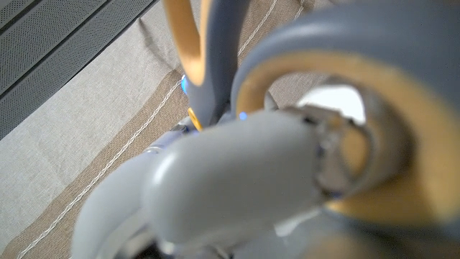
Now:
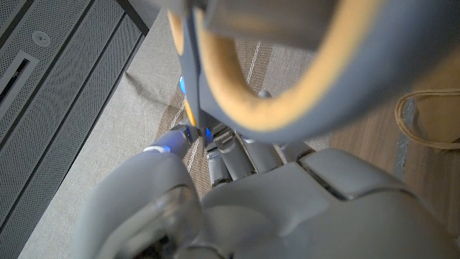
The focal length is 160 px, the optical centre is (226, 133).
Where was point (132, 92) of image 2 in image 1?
[140, 41]
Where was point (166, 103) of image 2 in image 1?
[171, 66]
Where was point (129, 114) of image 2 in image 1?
[130, 62]
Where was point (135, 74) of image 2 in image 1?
[149, 24]
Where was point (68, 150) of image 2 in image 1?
[57, 76]
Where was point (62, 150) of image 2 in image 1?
[51, 74]
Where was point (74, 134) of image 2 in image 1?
[68, 63]
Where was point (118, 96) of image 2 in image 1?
[124, 40]
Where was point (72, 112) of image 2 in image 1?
[72, 39]
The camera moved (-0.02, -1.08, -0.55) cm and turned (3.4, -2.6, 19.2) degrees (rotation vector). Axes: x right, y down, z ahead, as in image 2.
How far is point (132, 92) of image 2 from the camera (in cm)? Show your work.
In image 1: (140, 41)
Lens distortion: small, but non-square pixels can throw off triangulation
Estimated depth ≈ 64.0 cm
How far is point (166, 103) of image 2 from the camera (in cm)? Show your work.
In image 1: (171, 66)
Lens distortion: small, but non-square pixels can throw off triangulation
Estimated depth ≈ 61.2 cm
